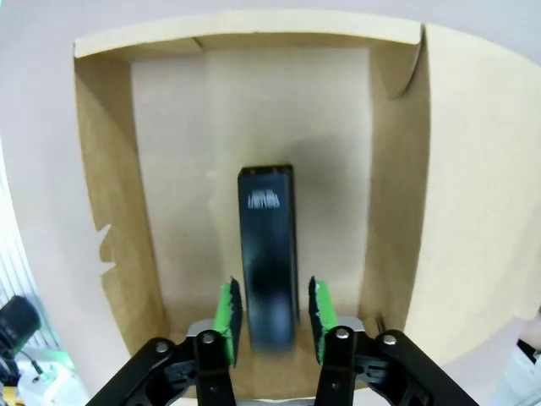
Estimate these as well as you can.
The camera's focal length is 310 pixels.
> Find the distance between the point at (284, 160) and the camera. Roughly is fine. Reply in plain English.
The point at (284, 160) sits about 23 cm away.
> Is the point at (463, 82) nearer to the camera than the point at (398, 220), or the other way round? Reply in plain English.
The point at (463, 82) is the nearer one.
> Determine the distance from the point at (108, 87) to the point at (398, 112). Roughly is fine. Reply in plain English.
About 18 cm, straight-line.
> Say the depth of the point at (409, 115). Roughly is fine. Reply in plain English.
Maybe 16 cm.
> Which has the lower depth value, the point at (108, 87) or the point at (64, 178)? Reply in plain English.
That's the point at (108, 87).
> how far apart the point at (284, 160) and the point at (398, 220)
Roughly is fine. Reply in plain English.
It comes to 9 cm.
> Less than 8 cm between the lens and the point at (398, 112)?
no
